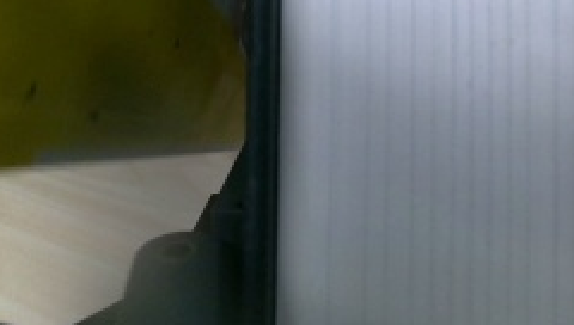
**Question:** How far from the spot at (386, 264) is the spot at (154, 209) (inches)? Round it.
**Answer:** About 9 inches.

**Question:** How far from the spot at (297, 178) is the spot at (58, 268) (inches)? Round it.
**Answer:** About 11 inches.

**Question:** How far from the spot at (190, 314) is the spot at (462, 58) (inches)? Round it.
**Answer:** About 2 inches.

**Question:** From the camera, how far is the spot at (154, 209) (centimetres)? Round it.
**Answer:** Maybe 29 centimetres.

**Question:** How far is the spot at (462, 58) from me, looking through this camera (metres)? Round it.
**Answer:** Roughly 0.06 metres.

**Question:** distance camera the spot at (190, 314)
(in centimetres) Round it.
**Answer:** Roughly 7 centimetres from the viewpoint.

